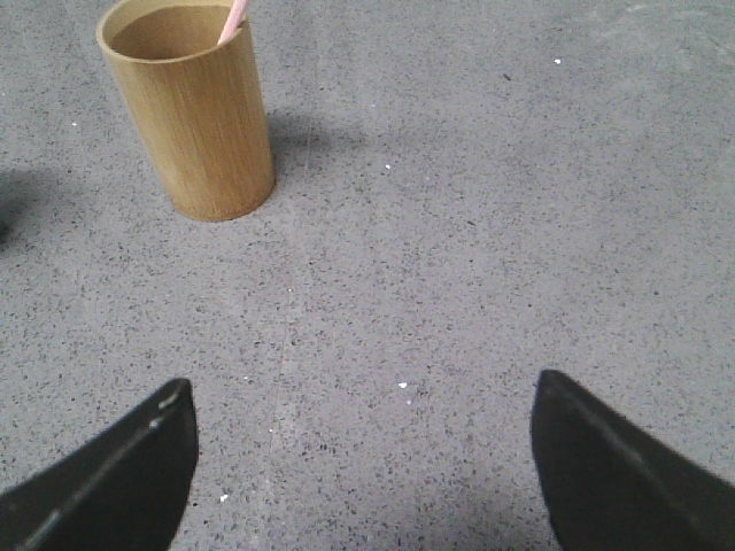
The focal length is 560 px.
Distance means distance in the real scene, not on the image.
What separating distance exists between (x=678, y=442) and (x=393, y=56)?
384 millimetres

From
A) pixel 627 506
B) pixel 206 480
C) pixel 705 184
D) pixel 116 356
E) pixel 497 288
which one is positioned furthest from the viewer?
pixel 705 184

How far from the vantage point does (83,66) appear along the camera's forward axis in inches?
20.01

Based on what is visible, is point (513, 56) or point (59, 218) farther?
point (513, 56)

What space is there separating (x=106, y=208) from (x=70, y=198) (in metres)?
0.03

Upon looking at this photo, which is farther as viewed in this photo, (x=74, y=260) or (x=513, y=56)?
(x=513, y=56)

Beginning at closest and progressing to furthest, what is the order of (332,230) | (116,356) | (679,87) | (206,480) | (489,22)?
(206,480), (116,356), (332,230), (679,87), (489,22)

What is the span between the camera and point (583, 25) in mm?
553

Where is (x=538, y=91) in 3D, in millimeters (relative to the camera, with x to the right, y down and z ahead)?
(151, -148, 493)

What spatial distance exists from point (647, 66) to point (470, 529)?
43.7cm

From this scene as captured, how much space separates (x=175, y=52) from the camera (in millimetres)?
363

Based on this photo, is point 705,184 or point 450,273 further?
point 705,184

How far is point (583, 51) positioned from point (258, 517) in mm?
479

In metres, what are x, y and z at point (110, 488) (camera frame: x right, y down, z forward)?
(-0.035, 0.031, 0.079)

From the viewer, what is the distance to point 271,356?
0.34m

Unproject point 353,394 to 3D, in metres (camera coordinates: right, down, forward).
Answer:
(-0.006, 0.076, 0.325)

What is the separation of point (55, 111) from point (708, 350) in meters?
0.51

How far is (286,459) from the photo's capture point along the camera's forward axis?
0.992 feet

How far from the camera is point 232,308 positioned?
358 mm

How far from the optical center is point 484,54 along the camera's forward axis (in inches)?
20.67

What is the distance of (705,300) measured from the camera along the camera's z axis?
364 millimetres

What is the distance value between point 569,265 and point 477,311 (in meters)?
0.07

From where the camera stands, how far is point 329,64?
51.4cm
